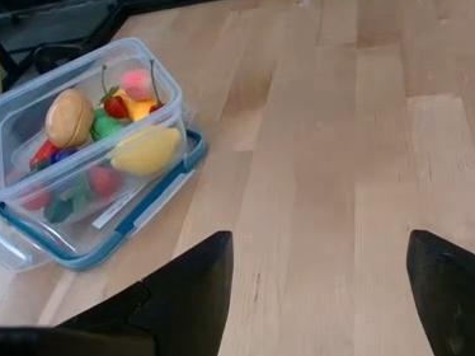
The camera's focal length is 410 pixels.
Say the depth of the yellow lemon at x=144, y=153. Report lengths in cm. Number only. 34.0
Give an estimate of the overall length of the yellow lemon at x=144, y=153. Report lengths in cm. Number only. 6.0
